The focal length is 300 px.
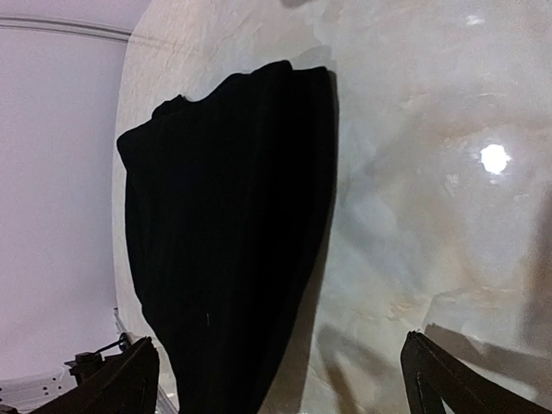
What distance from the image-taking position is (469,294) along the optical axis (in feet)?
0.291

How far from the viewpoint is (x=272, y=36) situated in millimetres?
172

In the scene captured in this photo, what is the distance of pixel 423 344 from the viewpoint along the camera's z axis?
8.0 cm

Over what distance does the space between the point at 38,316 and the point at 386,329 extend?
0.800 meters

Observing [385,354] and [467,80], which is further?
[385,354]

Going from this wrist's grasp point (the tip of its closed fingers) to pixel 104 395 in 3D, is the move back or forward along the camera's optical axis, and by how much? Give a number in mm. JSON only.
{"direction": "back", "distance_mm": 36}

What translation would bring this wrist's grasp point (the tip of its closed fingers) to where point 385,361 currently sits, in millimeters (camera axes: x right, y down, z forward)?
(48, 18, 21)

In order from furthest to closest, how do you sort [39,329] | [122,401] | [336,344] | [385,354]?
[39,329] > [336,344] > [385,354] > [122,401]

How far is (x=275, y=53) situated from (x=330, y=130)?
7.3 cm

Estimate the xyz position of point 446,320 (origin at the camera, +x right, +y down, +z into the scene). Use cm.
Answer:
(6.5, 4.4, 9.5)

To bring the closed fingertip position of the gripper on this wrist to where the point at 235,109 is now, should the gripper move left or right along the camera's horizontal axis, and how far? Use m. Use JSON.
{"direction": "left", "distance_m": 0.027}

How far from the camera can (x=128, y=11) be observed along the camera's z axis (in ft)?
1.698

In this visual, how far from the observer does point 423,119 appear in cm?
10.3

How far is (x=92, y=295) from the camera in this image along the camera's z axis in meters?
0.631

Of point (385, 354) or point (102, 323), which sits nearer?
point (385, 354)

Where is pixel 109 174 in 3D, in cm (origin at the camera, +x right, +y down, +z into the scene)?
(-41.8, -7.7, 64.7)

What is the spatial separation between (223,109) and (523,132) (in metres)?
0.160

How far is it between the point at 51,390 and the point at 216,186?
52.4 centimetres

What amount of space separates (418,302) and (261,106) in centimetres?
11.8

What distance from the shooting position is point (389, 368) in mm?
112

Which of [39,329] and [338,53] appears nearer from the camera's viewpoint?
[338,53]

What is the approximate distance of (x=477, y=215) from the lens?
8.8 centimetres

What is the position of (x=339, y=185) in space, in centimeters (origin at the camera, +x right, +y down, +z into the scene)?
(2.9, -0.9, 13.6)

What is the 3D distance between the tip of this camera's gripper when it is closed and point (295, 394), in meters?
0.092

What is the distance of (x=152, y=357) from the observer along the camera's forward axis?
0.292ft

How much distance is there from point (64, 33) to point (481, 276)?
880mm

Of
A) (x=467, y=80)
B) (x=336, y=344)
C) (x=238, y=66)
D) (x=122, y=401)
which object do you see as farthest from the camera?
(x=238, y=66)
